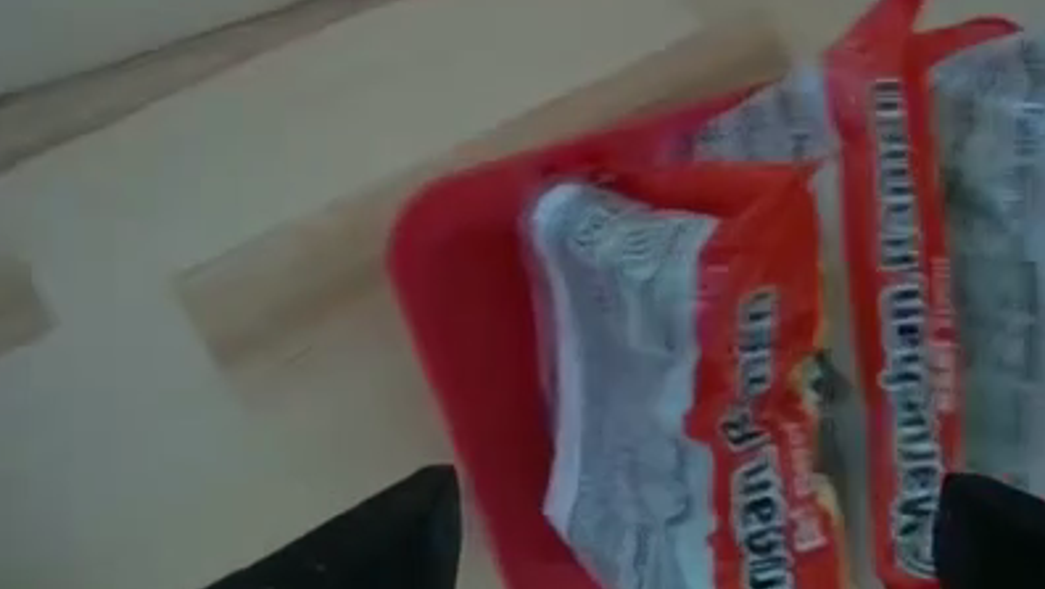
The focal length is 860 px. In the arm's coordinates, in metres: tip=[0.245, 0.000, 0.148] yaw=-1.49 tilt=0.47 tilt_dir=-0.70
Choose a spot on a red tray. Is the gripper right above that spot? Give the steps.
Red tray: at (471, 334)
Going straight down, the gripper lands at: (499, 422)
Error right in the image ≈ -0.008 m
Error up in the image ≈ 0.026 m
Image right, in the arm's axes = (cos(yaw), sin(yaw)) = (cos(-1.49), sin(-1.49)) = (0.081, -0.997)
Image up, in the arm's axes = (-sin(yaw), cos(yaw)) = (0.997, 0.081)
Move = error right * image right + error up * image up = -0.008 * (0.081, -0.997) + 0.026 * (0.997, 0.081) = (0.025, 0.010) m
New position = tip + move = (0.245, 0.000) + (0.025, 0.010) = (0.270, 0.010) m
Length of the move = sqrt(0.025^2 + 0.010^2) = 0.027 m
Lined up (within 0.02 m)? 0.027 >= 0.02, so no
